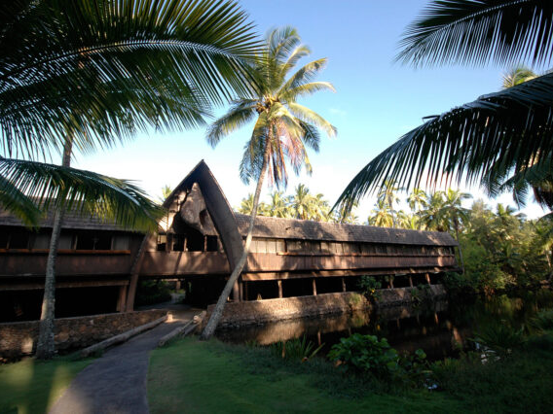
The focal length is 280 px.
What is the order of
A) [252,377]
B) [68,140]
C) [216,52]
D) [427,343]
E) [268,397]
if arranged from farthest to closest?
1. [427,343]
2. [252,377]
3. [268,397]
4. [68,140]
5. [216,52]

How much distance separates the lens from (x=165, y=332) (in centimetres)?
1095

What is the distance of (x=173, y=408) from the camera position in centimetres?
419

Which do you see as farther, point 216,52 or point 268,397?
point 268,397

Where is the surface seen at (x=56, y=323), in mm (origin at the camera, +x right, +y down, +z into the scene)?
(-8243, 4362, 10171)

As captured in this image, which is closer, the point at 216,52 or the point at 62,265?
the point at 216,52

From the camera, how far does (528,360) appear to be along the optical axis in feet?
20.8

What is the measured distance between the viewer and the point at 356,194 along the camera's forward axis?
2.26m

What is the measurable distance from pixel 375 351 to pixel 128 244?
1227 centimetres

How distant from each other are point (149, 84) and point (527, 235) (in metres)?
46.1

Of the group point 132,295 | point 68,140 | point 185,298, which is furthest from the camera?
point 185,298

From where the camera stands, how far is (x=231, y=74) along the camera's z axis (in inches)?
101

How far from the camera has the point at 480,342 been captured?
834 centimetres

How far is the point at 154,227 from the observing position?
4.87 m

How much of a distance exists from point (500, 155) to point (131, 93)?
11.1ft

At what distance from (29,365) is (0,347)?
3.83 metres

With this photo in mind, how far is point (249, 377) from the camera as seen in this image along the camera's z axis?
5.61 m

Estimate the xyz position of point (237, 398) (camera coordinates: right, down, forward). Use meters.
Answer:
(-0.64, 3.10, 4.44)

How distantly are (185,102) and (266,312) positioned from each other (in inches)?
581

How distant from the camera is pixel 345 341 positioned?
5.67m

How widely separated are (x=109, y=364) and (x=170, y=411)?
3956 mm

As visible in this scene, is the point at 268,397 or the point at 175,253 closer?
the point at 268,397

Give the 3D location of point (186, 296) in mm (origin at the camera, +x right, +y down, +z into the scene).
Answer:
(-7533, 7507, 22854)
